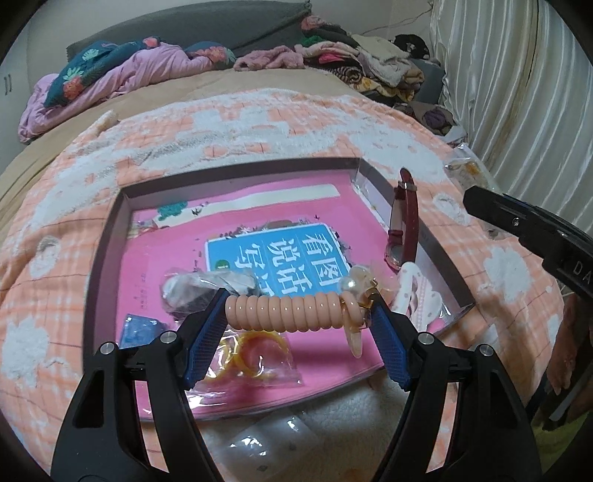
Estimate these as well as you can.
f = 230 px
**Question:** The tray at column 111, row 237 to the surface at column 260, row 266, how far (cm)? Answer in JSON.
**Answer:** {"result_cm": 15.1}

